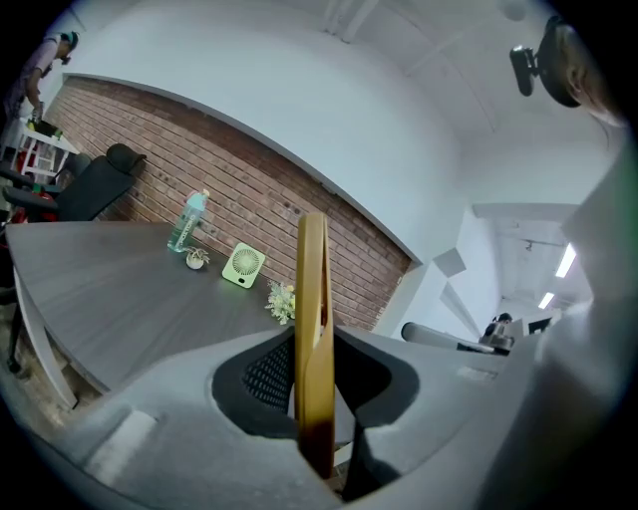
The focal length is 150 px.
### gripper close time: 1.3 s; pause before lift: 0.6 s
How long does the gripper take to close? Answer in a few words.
1.3 s

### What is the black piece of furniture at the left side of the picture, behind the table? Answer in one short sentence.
It is an office chair.

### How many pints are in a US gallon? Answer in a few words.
8 pints

### Of the two, point [361, 227] and the spot located at [313, 328], which one is farther back?
point [361, 227]

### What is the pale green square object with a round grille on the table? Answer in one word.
Fan

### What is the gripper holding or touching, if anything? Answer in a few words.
A flat, gold-coloured object

